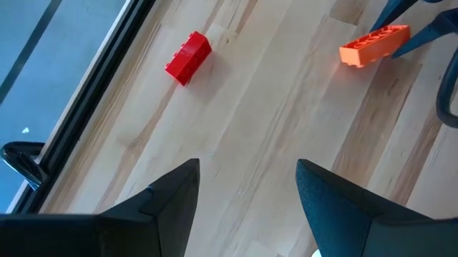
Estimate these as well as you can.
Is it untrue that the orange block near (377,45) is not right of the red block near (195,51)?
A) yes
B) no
A) yes

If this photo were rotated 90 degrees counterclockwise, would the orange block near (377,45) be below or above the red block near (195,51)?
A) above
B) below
A) above

